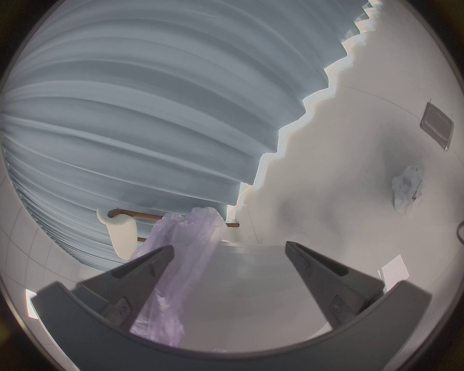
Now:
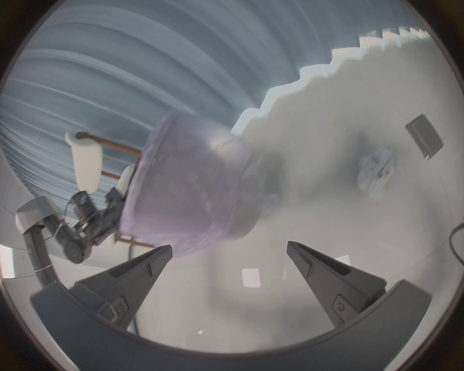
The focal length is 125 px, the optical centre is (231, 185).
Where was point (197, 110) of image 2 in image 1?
[219, 170]
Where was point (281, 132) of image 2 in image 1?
[306, 172]
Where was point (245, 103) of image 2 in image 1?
[261, 150]
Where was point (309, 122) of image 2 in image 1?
[330, 155]
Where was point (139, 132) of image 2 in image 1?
[168, 198]
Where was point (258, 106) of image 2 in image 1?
[274, 150]
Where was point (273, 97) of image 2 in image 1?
[286, 136]
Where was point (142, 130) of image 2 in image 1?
[170, 196]
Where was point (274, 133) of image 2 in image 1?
[299, 175]
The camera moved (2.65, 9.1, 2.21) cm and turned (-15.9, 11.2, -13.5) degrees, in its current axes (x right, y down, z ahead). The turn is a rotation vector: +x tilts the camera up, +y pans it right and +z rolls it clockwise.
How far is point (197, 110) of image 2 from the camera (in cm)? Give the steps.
Match in image 1: (219, 170)
Lens distortion: too large to triangulate
Depth ≈ 51.2 cm
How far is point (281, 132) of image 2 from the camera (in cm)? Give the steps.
Match in image 1: (306, 172)
Lens distortion: too large to triangulate
Depth ≈ 46.2 cm
